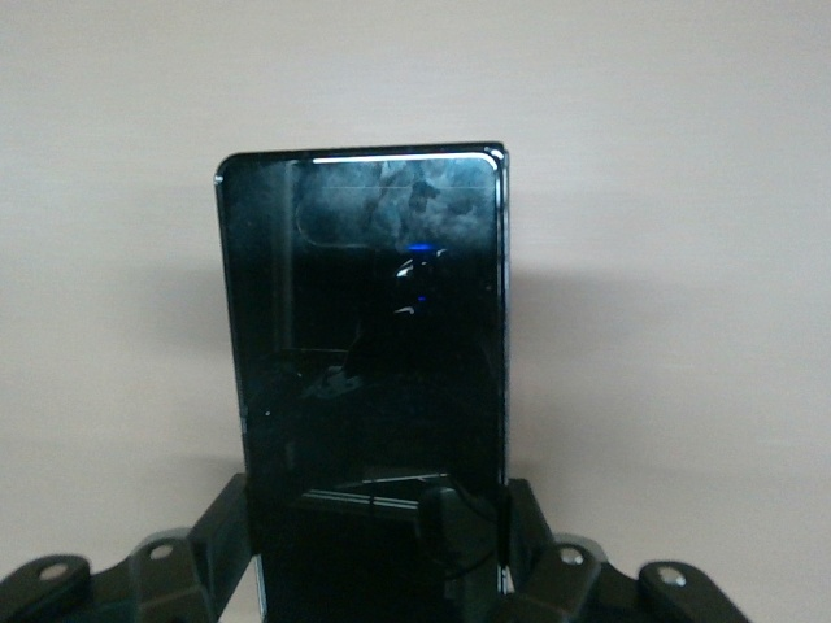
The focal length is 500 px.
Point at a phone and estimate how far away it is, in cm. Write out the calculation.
Pixel: (365, 253)
Edge pixels: (238, 382), (505, 382)
Span in pixels = 505 - 238 = 267 px
Real span ≈ 7.1 cm
Distance from the camera = focal length · real span / span in pixels = 500 · 7.1 / 267 = 13.3 cm
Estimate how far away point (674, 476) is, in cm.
17.5
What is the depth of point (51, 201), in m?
0.17
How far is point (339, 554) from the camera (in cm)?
14.3
